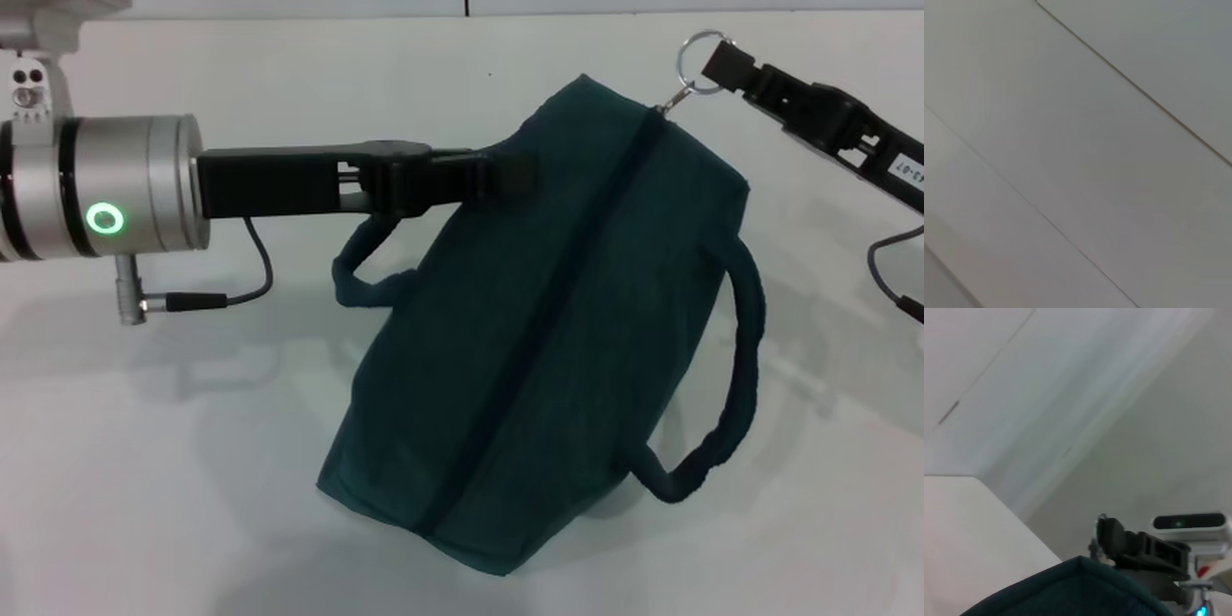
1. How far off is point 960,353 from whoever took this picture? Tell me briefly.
48.9 centimeters.
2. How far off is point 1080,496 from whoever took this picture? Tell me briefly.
164.0 centimeters.
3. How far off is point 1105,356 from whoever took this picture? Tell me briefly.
89.4 centimeters.
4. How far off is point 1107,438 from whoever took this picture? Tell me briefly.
161.6 centimeters.
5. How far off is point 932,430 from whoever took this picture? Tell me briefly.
57.0 centimeters.
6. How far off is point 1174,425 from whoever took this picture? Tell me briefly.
158.0 centimeters.
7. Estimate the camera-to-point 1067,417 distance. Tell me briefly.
Estimated at 102.4 centimeters.
